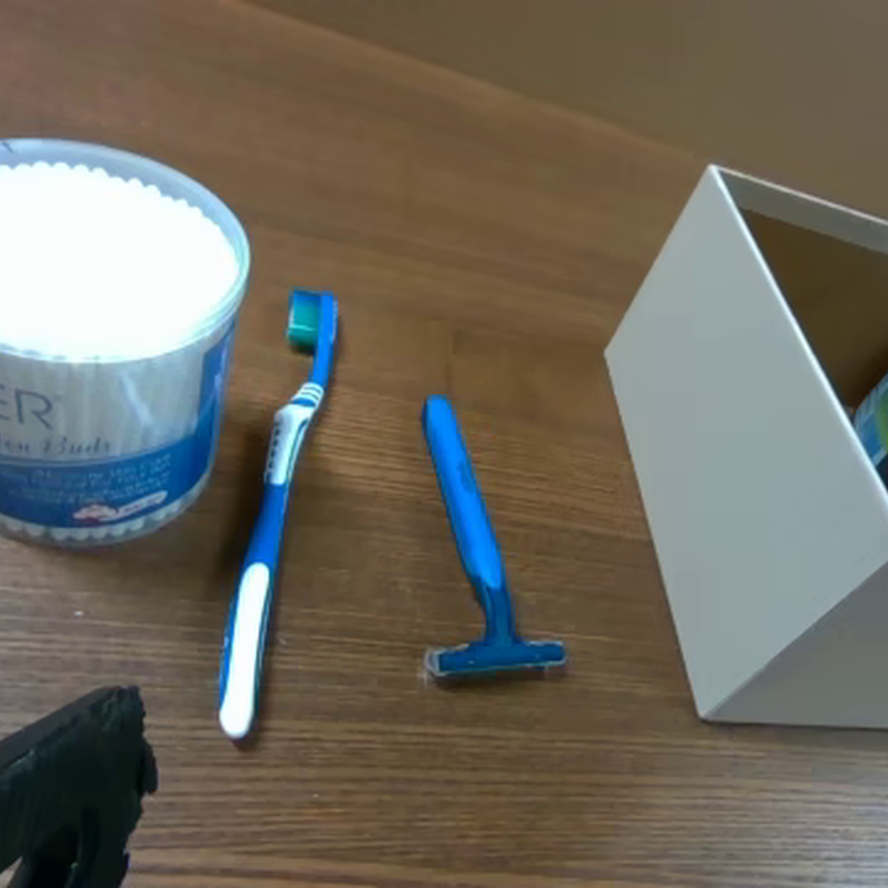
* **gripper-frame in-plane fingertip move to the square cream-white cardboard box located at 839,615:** right by 8.0 cm / down by 6.2 cm
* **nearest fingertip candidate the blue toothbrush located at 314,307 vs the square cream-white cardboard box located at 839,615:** the square cream-white cardboard box
